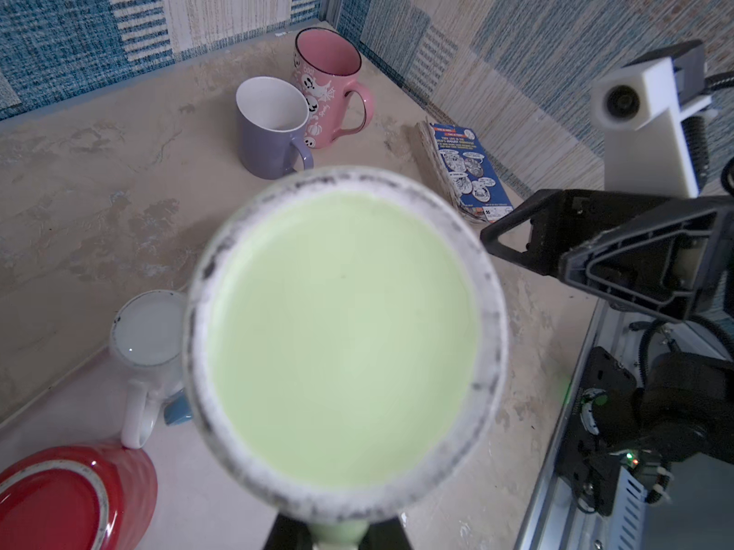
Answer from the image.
Point (512, 19) is at a depth of 46.8 centimetres.
Point (403, 164) is at a depth of 47.6 centimetres.
Point (297, 109) is at a depth of 37.3 centimetres.
Point (115, 165) is at a depth of 32.0 centimetres.
Point (504, 463) is at a depth of 37.0 centimetres.
Point (542, 362) is at a depth of 43.6 centimetres.
The actual distance between point (115, 165) and point (685, 318) is close to 49.4 centimetres.
Seen from the camera, point (685, 318) lies at a depth of 18.2 centimetres.
